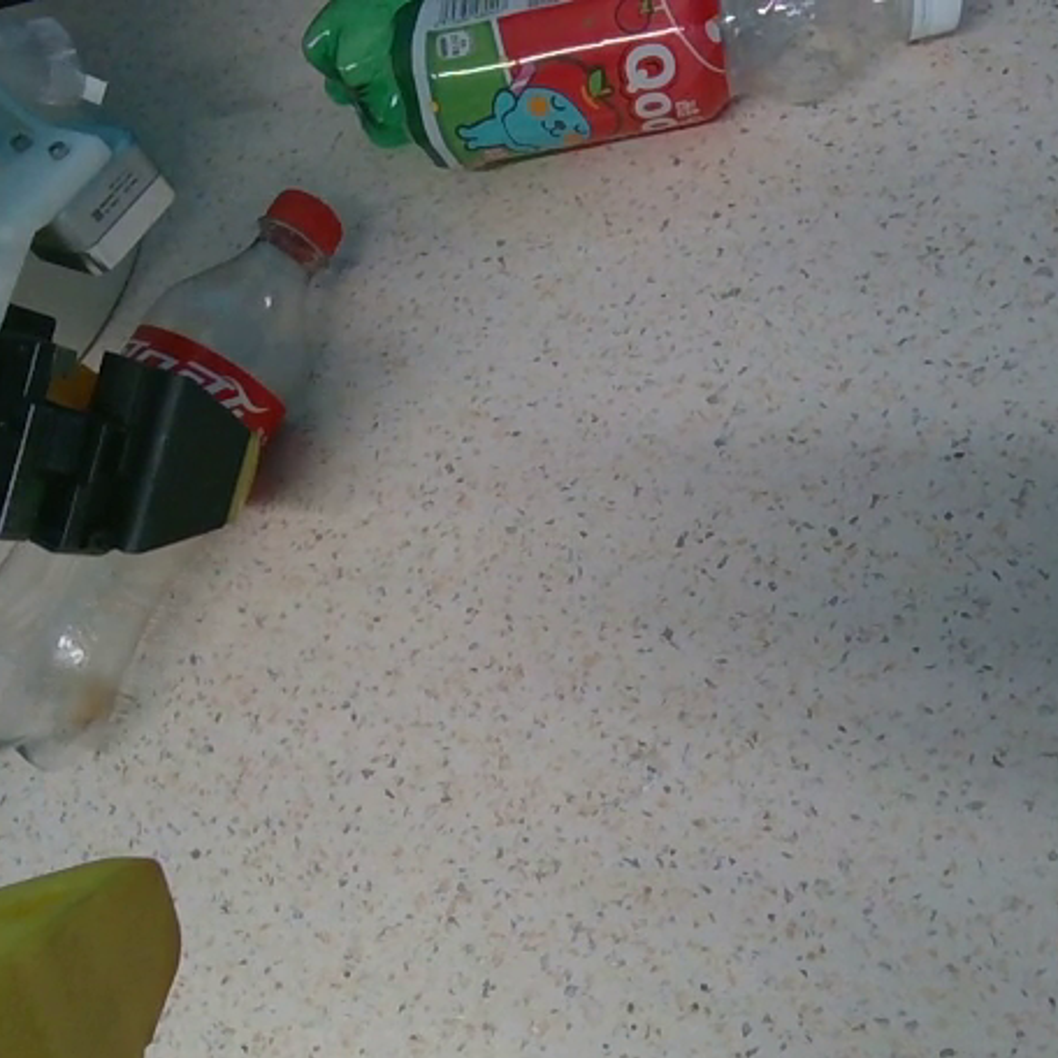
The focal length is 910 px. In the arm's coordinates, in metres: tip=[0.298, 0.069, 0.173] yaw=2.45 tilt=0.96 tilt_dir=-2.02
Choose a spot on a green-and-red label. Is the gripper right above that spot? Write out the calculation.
Green-and-red label: pixel (520, 80)
Going straight down, the gripper lands at: (828, 967)
Offset right in the picture ≈ -0.069 m
Offset up in the picture ≈ 0.298 m
Picture right, in the arm's axes = (cos(yaw), sin(yaw)) = (cos(2.45), sin(2.45)) = (-0.770, 0.638)
Picture up, in the arm's axes = (-sin(yaw), cos(yaw)) = (-0.638, -0.770)
Move = offset right × picture right + offset up × picture up = -0.069 × (-0.770, 0.638) + 0.298 × (-0.638, -0.770) = (-0.137, -0.273) m
Target = tip + move = (0.298, 0.069) + (-0.137, -0.273) = (0.161, -0.204) m
Distance to move = √((-0.137)² + (-0.273)²) = 0.305 m
Lined up (within 0.02 m)? 0.305 ≥ 0.02, so no
